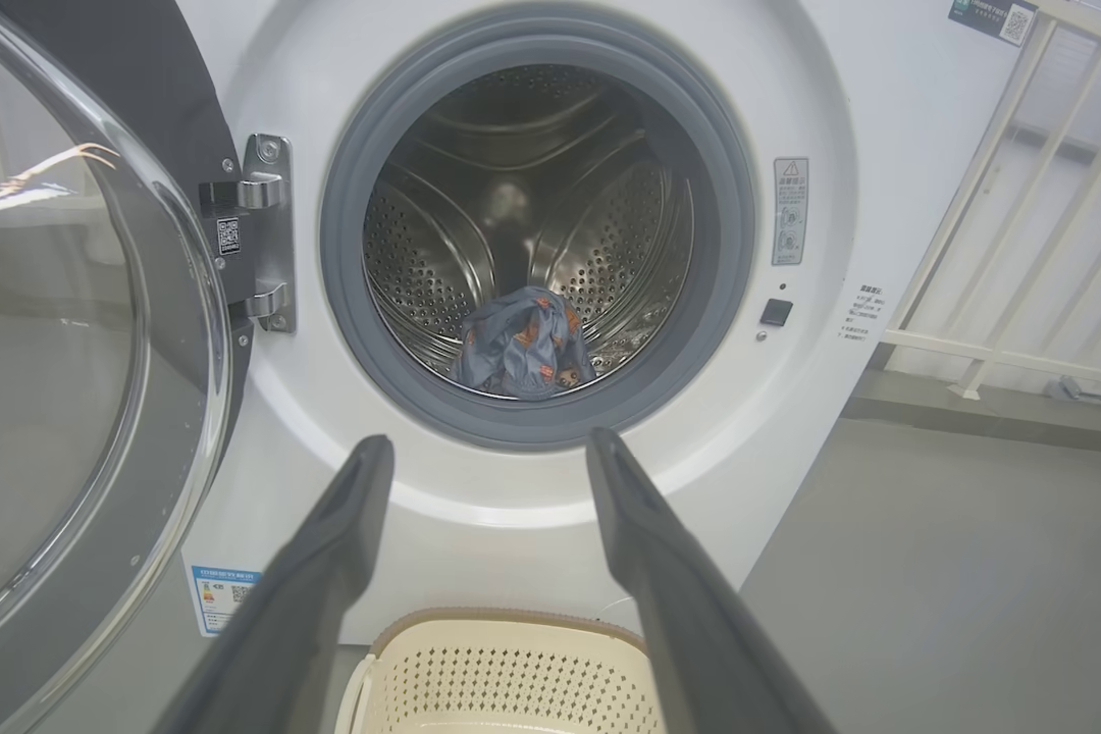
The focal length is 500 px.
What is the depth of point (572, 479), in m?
0.464
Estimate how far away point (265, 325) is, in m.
0.364
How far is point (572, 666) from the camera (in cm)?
48.0
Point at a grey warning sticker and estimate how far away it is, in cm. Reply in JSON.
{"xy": [789, 210], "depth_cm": 35.9}
